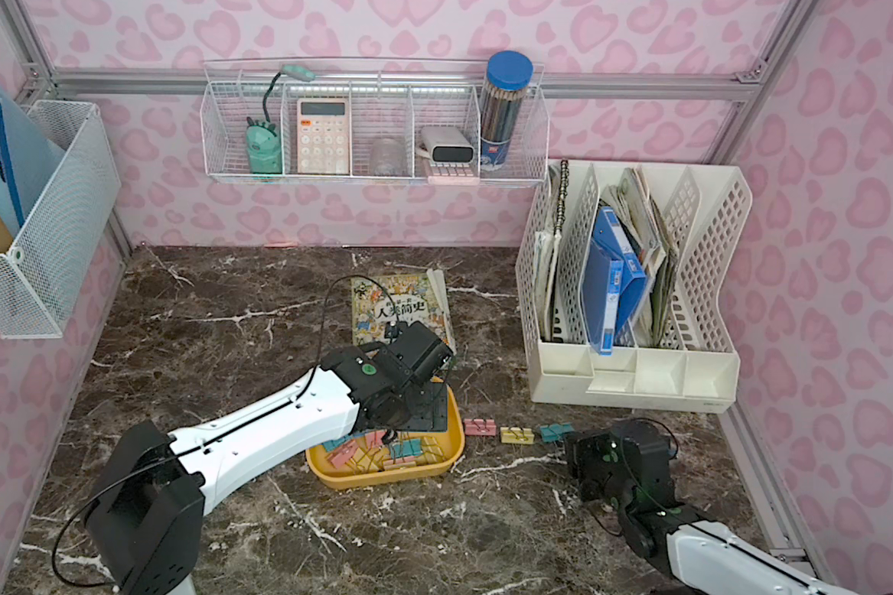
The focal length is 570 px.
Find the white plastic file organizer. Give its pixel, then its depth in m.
(623, 268), 0.872 m
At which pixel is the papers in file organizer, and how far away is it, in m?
(630, 202), 0.968 m
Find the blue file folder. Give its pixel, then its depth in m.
(613, 284), 0.883 m
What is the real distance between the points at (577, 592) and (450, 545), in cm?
18.3
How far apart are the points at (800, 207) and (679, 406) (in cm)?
37.2
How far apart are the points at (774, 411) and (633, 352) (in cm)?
26.9
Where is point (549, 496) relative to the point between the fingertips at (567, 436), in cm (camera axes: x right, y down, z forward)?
-3.6, 8.8, -2.1
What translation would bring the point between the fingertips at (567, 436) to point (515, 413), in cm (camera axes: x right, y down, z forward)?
-6.3, -2.1, 7.5
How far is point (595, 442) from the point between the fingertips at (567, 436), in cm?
10.6
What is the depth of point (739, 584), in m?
0.530
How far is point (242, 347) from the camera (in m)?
1.075
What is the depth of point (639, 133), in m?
1.072
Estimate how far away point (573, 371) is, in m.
1.012
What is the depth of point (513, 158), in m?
1.028
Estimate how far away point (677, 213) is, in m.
1.000
